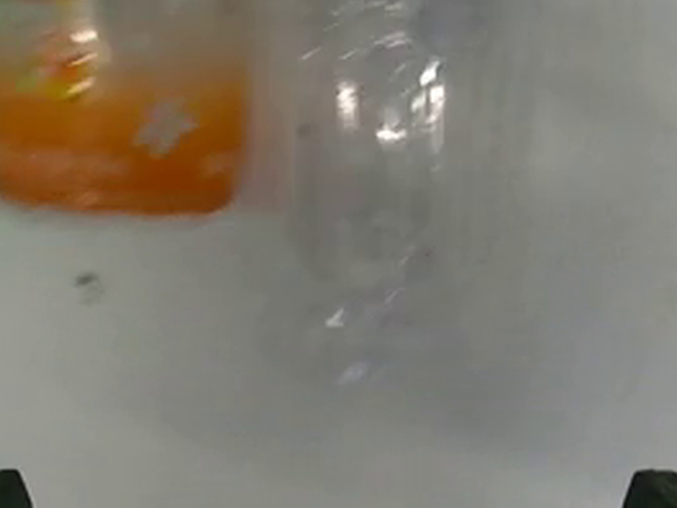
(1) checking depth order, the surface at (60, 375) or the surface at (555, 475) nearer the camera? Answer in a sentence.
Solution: Of the surface at (60, 375) and the surface at (555, 475), nearest the camera position is the surface at (555, 475).
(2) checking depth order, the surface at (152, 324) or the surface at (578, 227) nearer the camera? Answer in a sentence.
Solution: Of the surface at (152, 324) and the surface at (578, 227), nearest the camera position is the surface at (578, 227).
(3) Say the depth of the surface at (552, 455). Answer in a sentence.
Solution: The camera's distance to the surface at (552, 455) comes out to 0.269 metres.
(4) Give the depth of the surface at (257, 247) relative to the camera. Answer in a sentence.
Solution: In camera coordinates, the surface at (257, 247) has a depth of 0.284 metres.
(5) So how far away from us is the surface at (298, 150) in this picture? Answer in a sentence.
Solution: The surface at (298, 150) appears at a camera distance of 0.275 metres.
